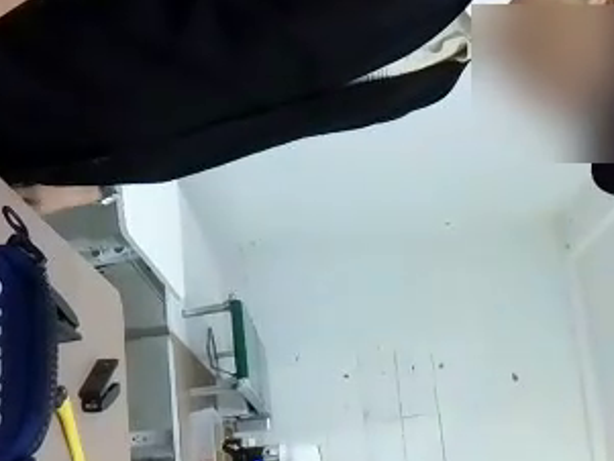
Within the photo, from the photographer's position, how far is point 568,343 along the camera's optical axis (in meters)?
3.540

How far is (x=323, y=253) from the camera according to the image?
3805 millimetres

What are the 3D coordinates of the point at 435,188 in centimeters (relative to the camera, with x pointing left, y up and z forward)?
(-62.8, 21.0, 358.2)

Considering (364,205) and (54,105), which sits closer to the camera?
(54,105)

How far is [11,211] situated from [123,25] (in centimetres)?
25.5

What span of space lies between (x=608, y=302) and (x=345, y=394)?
136.0 centimetres

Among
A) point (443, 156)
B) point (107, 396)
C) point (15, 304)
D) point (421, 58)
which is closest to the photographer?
point (15, 304)

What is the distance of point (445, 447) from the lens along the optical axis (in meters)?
3.342

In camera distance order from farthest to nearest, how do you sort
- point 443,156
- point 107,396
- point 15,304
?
point 443,156 → point 107,396 → point 15,304

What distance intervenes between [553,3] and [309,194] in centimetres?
282.9

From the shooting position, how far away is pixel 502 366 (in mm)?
3503

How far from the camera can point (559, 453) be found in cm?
330.7

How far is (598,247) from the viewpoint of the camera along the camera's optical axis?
3.497 m

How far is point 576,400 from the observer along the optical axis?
341.4 cm

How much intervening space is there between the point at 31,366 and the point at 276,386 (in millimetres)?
2926

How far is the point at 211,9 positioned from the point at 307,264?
3.115 m

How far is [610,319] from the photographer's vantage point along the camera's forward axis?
10.996 feet

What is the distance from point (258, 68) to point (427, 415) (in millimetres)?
2940

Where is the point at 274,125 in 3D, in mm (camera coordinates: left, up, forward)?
(35, 118, 823)

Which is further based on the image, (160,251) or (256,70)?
(160,251)

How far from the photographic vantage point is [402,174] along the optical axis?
3.480 m

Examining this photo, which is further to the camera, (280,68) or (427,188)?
(427,188)

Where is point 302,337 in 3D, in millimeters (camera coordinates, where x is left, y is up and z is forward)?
(17, -524, 3612)
